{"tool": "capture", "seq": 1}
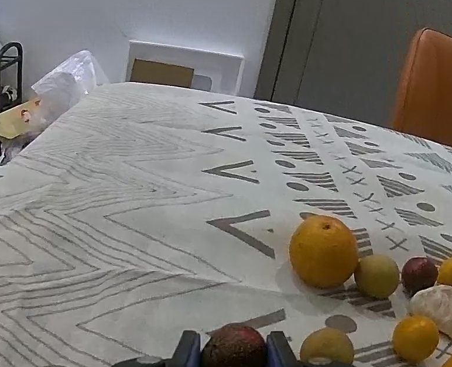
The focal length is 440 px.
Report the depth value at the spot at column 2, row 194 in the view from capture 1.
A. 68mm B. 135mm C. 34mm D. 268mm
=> D. 268mm
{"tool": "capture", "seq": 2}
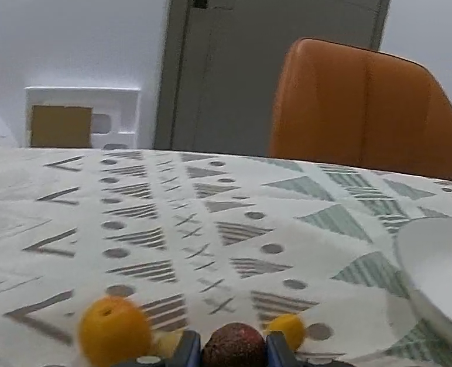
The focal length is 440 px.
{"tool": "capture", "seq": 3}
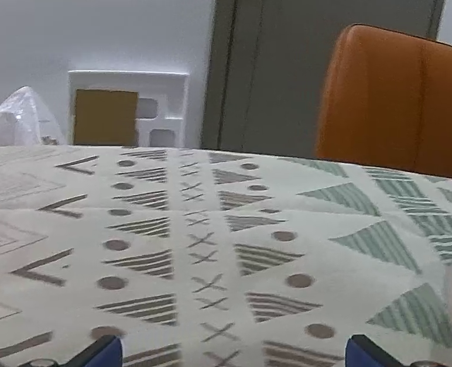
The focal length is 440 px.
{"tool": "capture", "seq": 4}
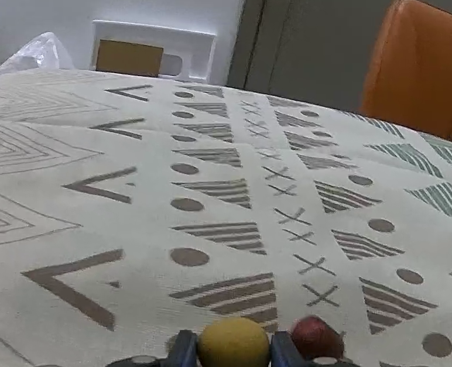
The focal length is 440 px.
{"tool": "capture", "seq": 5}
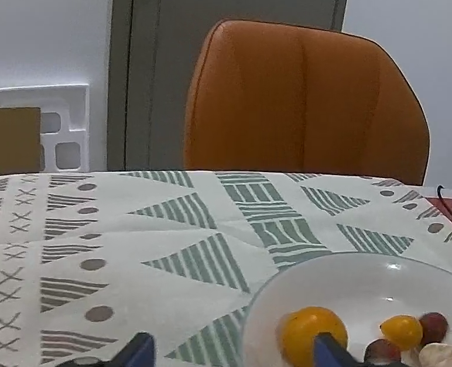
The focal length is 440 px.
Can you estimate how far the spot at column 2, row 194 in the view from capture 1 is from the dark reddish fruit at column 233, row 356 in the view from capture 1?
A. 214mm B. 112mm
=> A. 214mm
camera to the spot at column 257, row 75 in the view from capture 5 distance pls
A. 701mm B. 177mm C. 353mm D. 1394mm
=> A. 701mm
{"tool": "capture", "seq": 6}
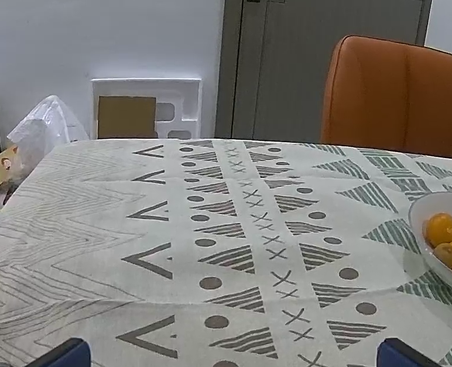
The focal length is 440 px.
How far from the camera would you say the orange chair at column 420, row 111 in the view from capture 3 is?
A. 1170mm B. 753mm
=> B. 753mm
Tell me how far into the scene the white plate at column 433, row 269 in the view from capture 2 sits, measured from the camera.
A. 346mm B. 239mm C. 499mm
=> A. 346mm
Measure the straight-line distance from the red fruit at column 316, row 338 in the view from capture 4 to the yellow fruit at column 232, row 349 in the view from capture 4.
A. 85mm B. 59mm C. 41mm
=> C. 41mm
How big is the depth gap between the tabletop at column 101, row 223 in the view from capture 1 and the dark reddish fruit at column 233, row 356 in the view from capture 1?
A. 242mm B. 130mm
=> B. 130mm
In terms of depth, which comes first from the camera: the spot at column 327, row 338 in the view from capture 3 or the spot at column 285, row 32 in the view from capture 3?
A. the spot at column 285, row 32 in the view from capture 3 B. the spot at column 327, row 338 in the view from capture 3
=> B. the spot at column 327, row 338 in the view from capture 3
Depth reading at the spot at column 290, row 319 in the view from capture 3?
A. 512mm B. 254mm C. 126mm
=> B. 254mm
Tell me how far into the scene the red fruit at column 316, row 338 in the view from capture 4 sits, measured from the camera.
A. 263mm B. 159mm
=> B. 159mm
